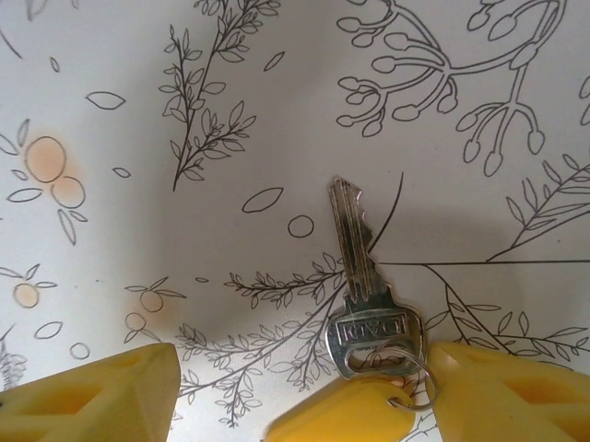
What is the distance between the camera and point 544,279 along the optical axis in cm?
8.2

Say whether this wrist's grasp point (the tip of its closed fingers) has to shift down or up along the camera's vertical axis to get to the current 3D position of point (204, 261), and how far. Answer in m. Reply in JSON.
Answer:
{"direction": "up", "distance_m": 0.025}

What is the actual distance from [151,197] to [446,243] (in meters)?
0.07

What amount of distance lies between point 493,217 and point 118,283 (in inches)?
3.83

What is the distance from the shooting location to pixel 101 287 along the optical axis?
100 millimetres

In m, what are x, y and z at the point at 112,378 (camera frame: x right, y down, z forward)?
(-0.037, 0.032, 0.071)

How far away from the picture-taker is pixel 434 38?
7.3cm

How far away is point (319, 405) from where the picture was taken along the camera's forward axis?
0.10m

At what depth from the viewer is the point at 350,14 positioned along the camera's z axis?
74 millimetres

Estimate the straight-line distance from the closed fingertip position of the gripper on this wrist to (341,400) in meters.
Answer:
0.02

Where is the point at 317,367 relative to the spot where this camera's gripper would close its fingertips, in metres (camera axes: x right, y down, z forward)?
(0.004, 0.004, 0.004)

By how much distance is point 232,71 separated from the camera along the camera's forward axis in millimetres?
80

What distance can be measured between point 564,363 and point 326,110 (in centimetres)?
8.4

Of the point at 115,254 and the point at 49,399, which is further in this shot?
the point at 115,254

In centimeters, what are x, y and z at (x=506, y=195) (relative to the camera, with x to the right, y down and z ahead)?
(4.6, -0.6, 7.9)

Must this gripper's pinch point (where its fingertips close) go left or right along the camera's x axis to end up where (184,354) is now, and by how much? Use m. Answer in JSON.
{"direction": "left", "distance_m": 0.033}

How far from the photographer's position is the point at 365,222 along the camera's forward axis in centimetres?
8.5

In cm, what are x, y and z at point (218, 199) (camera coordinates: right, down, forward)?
(-1.9, -0.5, 8.9)

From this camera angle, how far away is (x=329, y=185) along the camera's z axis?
0.275 feet

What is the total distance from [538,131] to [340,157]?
0.04 metres

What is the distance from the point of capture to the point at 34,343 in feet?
0.36

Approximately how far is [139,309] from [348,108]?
0.08 metres

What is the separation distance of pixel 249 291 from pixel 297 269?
0.01 m
